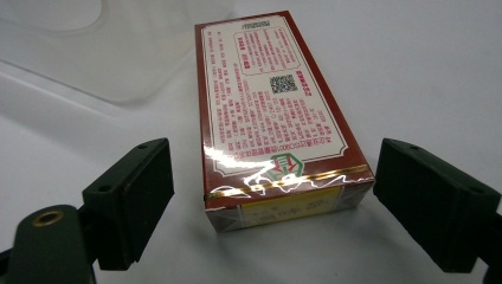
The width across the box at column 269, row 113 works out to 5.8 centimeters.
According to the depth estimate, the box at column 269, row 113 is 10.8 centimeters from the camera.
